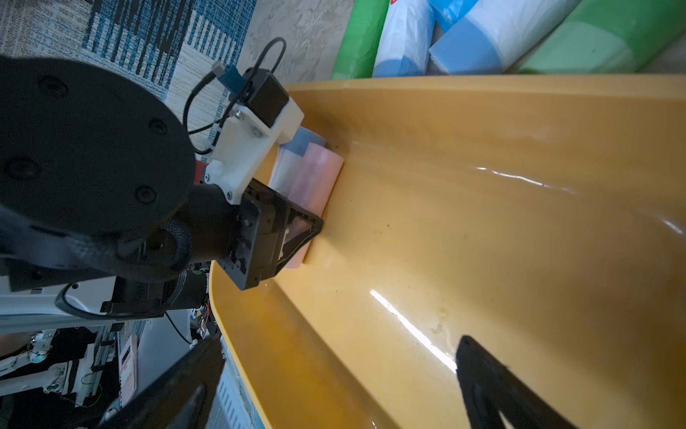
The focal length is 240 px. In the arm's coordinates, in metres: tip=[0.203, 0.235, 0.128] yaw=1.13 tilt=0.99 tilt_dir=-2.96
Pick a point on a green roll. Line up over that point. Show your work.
Green roll: at (353, 66)
Spot straight below the gripper: (443, 322)
Gap right in the picture ≈ -0.054 m
Gap up in the picture ≈ 0.229 m
Picture right, in the arm's axes = (cos(yaw), sin(yaw)) = (cos(1.13), sin(1.13)) = (0.427, 0.904)
Picture up, in the arm's axes = (-sin(yaw), cos(yaw)) = (-0.904, 0.427)
Move = gap right × picture right + gap up × picture up = -0.054 × (0.427, 0.904) + 0.229 × (-0.904, 0.427) = (-0.230, 0.049) m
Goal = tip + move = (0.203, 0.235) + (-0.230, 0.049) = (-0.027, 0.284) m
Length of the move = √((-0.230)² + 0.049²) = 0.235 m
Lined up to begin with (within 0.02 m)? 0.235 ≥ 0.02, so no
